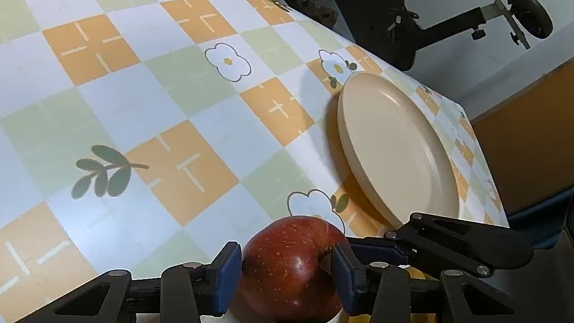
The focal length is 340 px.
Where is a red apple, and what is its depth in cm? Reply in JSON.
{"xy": [285, 280], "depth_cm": 14.3}
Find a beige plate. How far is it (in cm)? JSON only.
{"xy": [394, 150], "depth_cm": 36.1}
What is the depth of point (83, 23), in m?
0.197
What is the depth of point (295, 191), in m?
0.253
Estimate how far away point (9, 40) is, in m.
0.155
